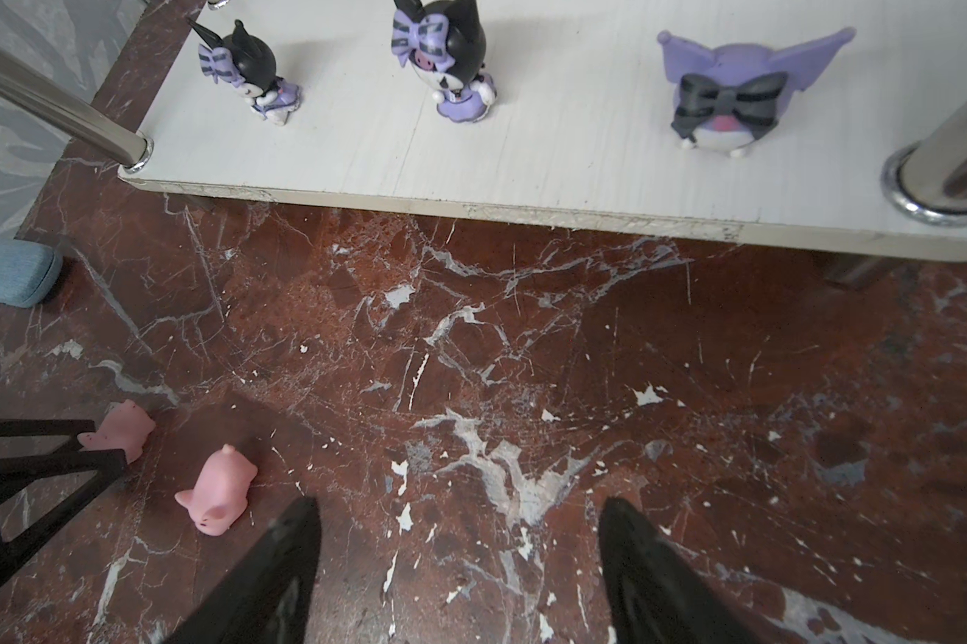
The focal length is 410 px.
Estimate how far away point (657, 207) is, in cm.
16.9
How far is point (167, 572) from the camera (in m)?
0.268
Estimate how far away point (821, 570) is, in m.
0.163
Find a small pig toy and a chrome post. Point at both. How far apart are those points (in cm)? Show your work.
Small pig toy: pixel (215, 500), depth ≈ 24.6 cm
Chrome post: pixel (8, 77), depth ≈ 25.6 cm
Difference across the image ≈ 27.7 cm
Depth difference = 25.6 - 24.6 = 1.0 cm
Straight-line distance = √(difference across the image² + depth difference²) = √(27.7² + 1.0²) = 27.7 cm
